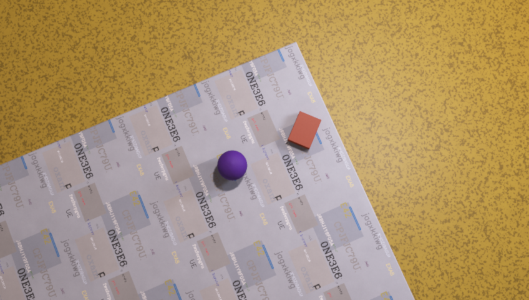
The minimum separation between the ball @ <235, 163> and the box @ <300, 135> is 9.0 centimeters.
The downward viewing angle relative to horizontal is 81 deg.
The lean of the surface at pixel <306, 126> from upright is 90 deg.
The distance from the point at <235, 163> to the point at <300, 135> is 14.2 centimeters.
